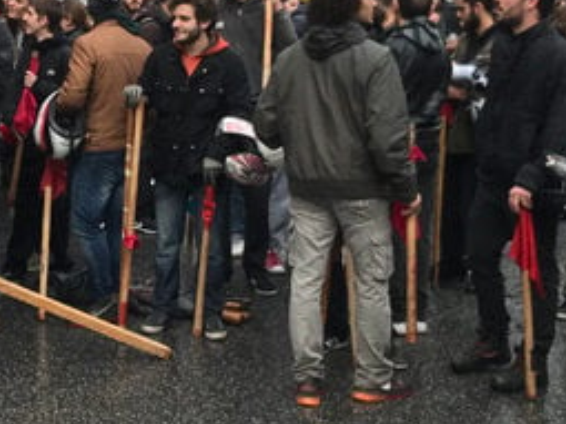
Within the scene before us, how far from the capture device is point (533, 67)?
6955 mm

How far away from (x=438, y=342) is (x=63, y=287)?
7.73 feet

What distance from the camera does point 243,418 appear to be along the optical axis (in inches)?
251

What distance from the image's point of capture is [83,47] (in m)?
8.02

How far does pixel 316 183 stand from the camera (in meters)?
6.54

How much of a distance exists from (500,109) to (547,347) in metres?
1.17

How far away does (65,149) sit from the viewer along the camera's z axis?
8093 mm

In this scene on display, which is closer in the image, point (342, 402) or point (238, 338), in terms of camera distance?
point (342, 402)

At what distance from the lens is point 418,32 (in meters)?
8.47

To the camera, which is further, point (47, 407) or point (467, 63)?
point (467, 63)

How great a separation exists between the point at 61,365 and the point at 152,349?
477 mm

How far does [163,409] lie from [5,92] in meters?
2.47

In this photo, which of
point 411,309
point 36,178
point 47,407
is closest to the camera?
point 47,407

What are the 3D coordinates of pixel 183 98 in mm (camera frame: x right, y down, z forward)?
(-551, -623, 7803)

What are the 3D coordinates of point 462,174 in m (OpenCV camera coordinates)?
(1.15, -0.24, 9.41)

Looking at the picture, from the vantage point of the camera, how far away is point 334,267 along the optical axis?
7.75 metres

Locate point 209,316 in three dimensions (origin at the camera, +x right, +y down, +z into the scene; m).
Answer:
(-0.43, 0.61, 8.27)

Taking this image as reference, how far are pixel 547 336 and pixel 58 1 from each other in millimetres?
4055

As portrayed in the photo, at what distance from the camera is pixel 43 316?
814cm

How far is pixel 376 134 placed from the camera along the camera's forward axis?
641 cm

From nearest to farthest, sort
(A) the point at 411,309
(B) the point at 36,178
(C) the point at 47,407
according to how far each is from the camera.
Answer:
1. (C) the point at 47,407
2. (A) the point at 411,309
3. (B) the point at 36,178

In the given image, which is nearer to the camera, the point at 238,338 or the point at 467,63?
the point at 238,338

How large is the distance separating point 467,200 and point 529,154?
257cm
